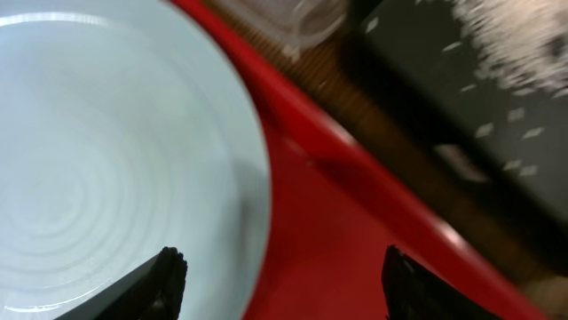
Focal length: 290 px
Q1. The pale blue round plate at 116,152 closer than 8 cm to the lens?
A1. no

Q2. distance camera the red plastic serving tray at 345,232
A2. 12.9 cm

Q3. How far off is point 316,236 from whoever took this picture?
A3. 12.8 cm

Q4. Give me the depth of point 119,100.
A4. 12.2 cm

